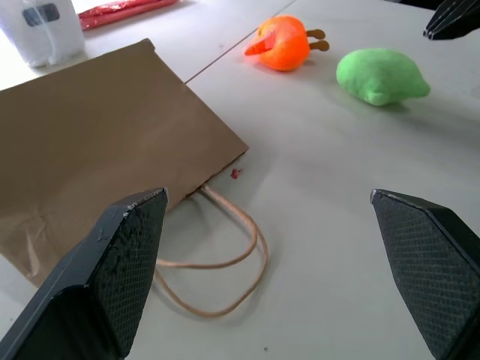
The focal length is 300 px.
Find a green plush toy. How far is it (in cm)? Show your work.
Position in the image: (381, 76)
Endpoints: (336, 77), (422, 77)
Size in the image = 422 − 336 = 86 px
Physical size ≈ 9.7 cm
Depth = focal length × physical size ÷ size in the image = 300 × 9.7 ÷ 86 = 33.8 cm
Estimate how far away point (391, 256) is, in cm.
9.0
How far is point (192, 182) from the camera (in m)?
0.254
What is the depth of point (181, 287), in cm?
20.7
